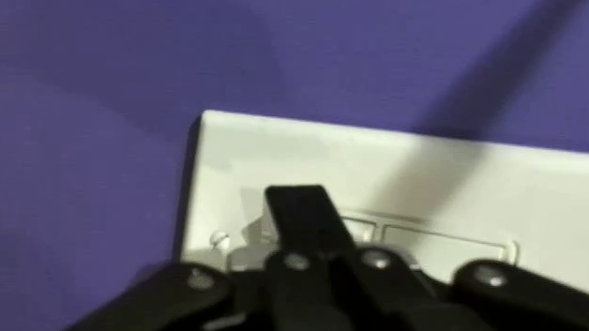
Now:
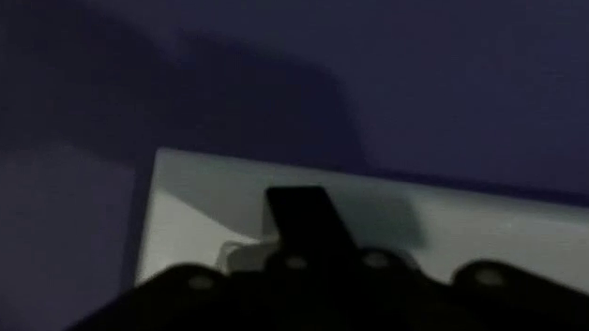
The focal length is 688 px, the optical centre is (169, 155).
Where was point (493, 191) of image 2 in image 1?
[515, 145]
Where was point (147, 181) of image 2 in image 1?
[196, 143]
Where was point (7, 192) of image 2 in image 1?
[61, 156]
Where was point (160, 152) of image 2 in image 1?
[206, 115]
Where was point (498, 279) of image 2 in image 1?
on the gripper
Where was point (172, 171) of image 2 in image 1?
[216, 133]
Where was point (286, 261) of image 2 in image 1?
on the gripper
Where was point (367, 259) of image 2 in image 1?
on the gripper
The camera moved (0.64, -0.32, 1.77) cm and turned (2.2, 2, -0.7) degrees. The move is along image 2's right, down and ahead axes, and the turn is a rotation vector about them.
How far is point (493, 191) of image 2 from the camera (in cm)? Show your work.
Match in image 1: (515, 145)
Lens distortion: small
Corrected for the turn = (515, 145) rotated by (-2.2, -2, 0.7) degrees = (485, 175)
Disparity in y = 175 - 191 = -16 px
Pixels from centre = 175 - 155 = 20 px
Depth = (focal length * move down - pixels from centre * move ahead) / disparity = (688 * (-0.32) - 20 * 1.77) / (-16) = (-220.16 - 35.4) / (-16) = -255.56 / (-16) = 16.0 cm
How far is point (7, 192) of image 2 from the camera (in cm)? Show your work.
Match in image 1: (61, 156)
Lens distortion: small
Corrected for the turn = (61, 156) rotated by (-2.2, -2, 0.7) degrees = (36, 181)
Disparity in x = 36 - 7 = 29 px
Pixels from centre = 36 - 169 = -133 px
Depth = (focal length * move right - pixels from centre * move ahead) / disparity = (688 * 0.64 - (-133) * 1.77) / 29 = (440.32 - (-235.41)) / 29 = 675.73 / 29 = 23.3 cm
